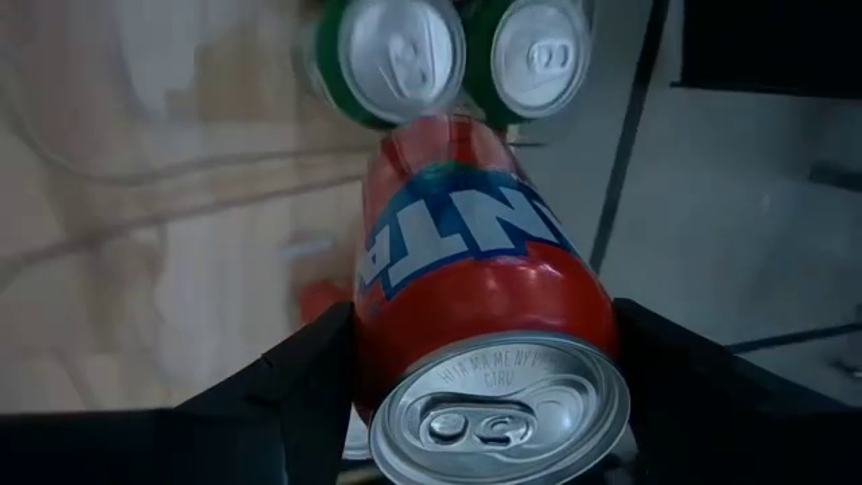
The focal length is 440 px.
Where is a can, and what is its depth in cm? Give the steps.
Location: (492, 396)
Opposite edges: (354, 299), (609, 299)
Span in pixels = 609 - 354 = 255 px
Physical span ~ 5.3 cm
Depth = focal length * physical span / span in pixels = 440 * 5.3 / 255 = 9.1 cm
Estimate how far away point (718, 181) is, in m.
1.66
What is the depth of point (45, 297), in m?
0.27
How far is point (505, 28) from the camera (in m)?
0.19
